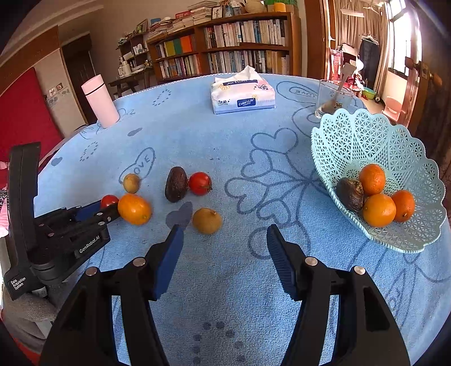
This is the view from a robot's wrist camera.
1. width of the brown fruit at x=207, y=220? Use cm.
Best guess: 3.0 centimetres.
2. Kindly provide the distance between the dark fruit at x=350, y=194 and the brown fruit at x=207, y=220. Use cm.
Around 15.0 centimetres, point to point.
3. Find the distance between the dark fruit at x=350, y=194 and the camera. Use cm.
Its depth is about 14.5 centimetres.
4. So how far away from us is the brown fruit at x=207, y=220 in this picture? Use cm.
Somewhere near 15.8 centimetres.
